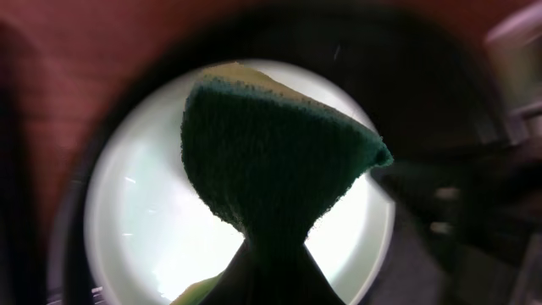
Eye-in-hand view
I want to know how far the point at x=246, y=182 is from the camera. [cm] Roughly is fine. 7
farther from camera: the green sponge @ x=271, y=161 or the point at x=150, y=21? point at x=150, y=21
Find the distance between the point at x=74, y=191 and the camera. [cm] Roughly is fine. 16
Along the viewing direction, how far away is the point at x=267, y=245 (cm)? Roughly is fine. 7
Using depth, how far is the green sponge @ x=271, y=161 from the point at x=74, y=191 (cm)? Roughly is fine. 14
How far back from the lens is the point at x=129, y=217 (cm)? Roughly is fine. 17
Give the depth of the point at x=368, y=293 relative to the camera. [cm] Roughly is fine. 21
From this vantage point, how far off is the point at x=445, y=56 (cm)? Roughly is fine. 21
